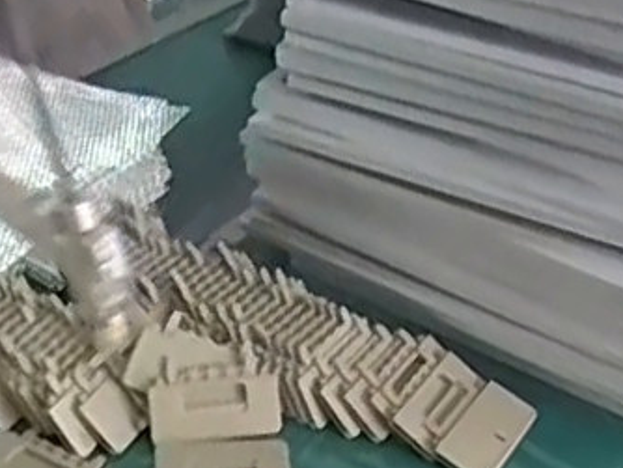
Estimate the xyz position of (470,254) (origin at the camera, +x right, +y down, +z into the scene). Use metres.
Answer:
(0.108, 0.014, 0.728)

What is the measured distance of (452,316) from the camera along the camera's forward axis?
2.518ft

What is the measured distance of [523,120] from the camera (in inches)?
26.64

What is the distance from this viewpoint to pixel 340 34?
2.343ft

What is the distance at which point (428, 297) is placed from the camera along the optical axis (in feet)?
2.545

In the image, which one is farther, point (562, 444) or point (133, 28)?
point (133, 28)

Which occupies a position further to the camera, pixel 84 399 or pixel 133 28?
pixel 133 28

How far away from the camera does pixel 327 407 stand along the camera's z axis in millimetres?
715

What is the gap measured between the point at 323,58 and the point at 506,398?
262 millimetres

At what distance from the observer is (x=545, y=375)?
0.761 meters

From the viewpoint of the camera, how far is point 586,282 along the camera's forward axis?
68.1 cm

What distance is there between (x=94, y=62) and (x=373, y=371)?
1.259m

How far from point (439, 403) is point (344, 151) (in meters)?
0.184

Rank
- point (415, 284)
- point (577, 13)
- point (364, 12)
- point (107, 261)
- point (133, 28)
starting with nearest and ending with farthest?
1. point (107, 261)
2. point (577, 13)
3. point (364, 12)
4. point (415, 284)
5. point (133, 28)

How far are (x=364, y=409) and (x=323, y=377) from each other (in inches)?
1.37

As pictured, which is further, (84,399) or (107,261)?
(84,399)

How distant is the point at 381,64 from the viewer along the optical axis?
708 millimetres

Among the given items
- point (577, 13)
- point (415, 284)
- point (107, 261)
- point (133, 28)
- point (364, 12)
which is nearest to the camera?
point (107, 261)

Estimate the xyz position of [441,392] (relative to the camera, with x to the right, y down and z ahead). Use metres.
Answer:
(0.090, 0.110, 0.735)

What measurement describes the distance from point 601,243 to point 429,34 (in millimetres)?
169

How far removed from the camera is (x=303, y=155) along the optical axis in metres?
0.764

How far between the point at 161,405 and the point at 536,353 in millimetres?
259

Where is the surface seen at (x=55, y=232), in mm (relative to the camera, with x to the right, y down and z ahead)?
(-72, 0, 304)
